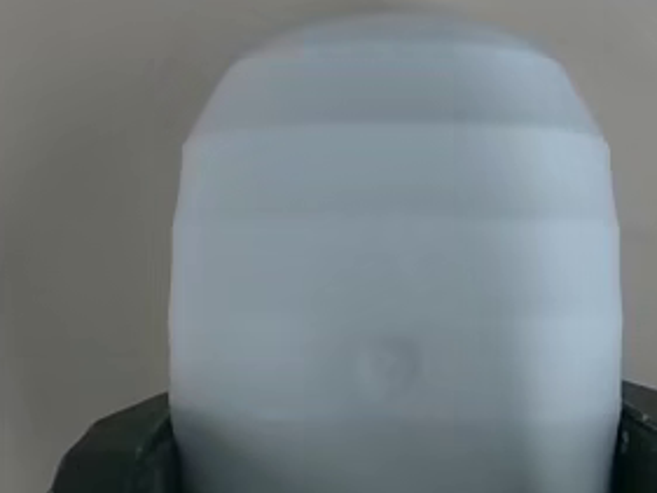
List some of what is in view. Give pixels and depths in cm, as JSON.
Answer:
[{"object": "rounded grey lid", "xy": [391, 227], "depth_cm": 7.9}]

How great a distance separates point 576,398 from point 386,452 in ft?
0.055

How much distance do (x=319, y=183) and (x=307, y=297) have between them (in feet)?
0.033

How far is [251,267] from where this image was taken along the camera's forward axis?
8.1 cm

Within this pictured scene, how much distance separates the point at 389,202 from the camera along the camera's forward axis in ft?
0.260

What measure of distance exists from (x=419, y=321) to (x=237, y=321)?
0.052ft

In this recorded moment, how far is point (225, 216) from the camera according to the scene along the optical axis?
84 mm

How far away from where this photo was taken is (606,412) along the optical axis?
0.081m

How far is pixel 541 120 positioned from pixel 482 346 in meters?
0.022

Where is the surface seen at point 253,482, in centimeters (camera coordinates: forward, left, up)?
(8.0, 0.7, -2.1)

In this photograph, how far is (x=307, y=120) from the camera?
0.083 meters

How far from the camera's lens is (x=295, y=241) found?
0.263ft

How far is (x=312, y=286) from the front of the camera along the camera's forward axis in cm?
7.9

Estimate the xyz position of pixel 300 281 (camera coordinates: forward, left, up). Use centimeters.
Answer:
(7.9, 0.2, -0.3)

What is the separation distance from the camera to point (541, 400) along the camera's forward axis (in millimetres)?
77
